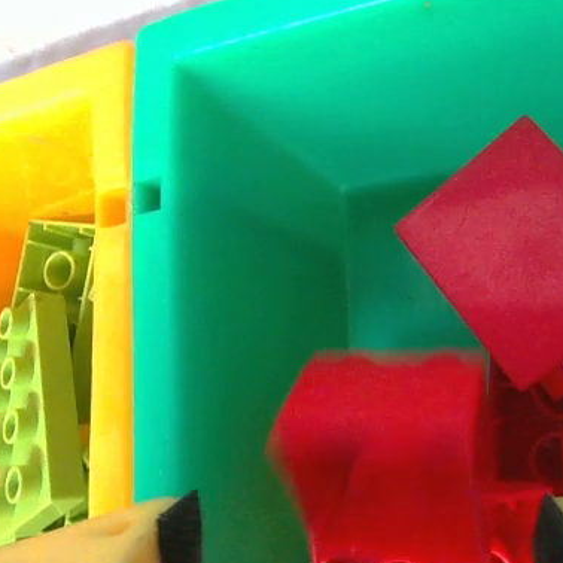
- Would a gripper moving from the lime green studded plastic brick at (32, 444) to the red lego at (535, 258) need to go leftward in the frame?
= no
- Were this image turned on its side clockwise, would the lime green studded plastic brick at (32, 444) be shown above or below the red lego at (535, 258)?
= above
